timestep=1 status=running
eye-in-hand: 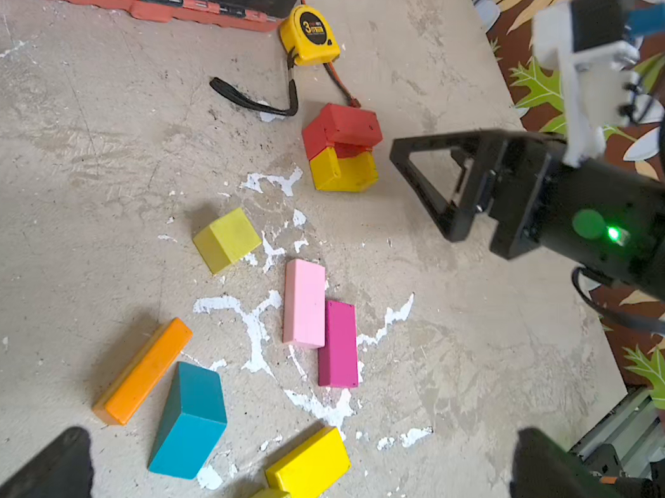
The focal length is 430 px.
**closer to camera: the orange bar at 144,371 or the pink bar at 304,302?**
The orange bar

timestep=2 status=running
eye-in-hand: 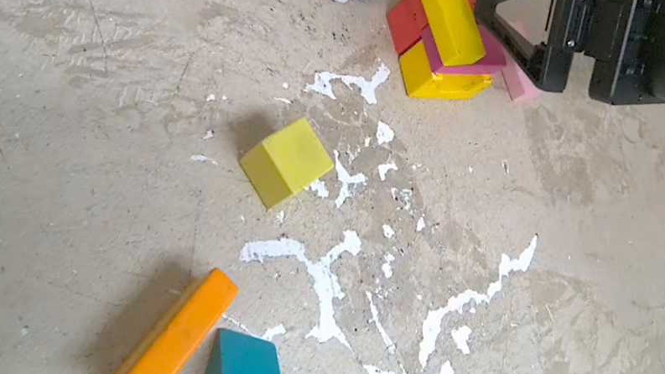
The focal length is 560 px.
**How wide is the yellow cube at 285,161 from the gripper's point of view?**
About 30 millimeters

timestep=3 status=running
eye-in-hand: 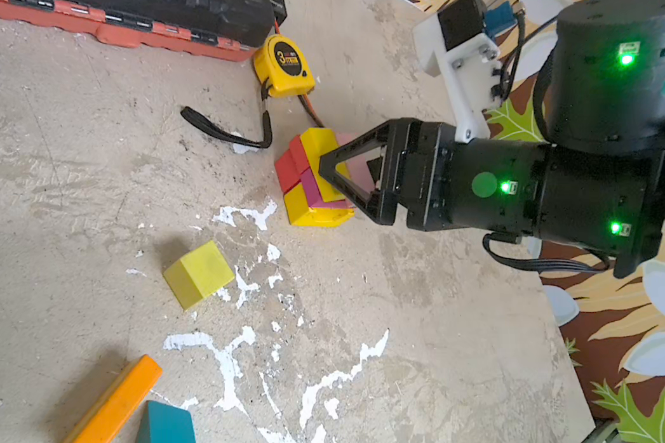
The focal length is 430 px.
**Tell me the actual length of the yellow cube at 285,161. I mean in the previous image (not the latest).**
About 41 millimeters

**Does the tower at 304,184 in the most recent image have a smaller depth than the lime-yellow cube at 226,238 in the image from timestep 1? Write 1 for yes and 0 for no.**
0

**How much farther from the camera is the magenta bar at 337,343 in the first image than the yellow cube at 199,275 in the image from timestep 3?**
54 millimeters

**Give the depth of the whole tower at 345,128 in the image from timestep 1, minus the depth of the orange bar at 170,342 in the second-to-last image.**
158 millimeters

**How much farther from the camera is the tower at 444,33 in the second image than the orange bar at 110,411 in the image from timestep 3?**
130 millimeters

